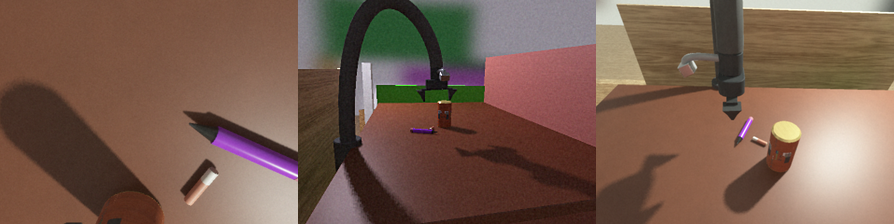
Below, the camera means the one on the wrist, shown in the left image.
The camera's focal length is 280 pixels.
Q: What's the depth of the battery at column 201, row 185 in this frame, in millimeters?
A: 255 mm
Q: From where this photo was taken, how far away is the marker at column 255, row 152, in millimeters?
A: 229 mm
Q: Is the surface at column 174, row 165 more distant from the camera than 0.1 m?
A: yep
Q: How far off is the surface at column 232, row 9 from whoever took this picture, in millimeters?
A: 210 mm
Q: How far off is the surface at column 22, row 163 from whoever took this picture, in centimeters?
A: 28.7 cm
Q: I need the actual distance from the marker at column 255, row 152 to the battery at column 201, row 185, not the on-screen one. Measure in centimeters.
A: 6.0 cm
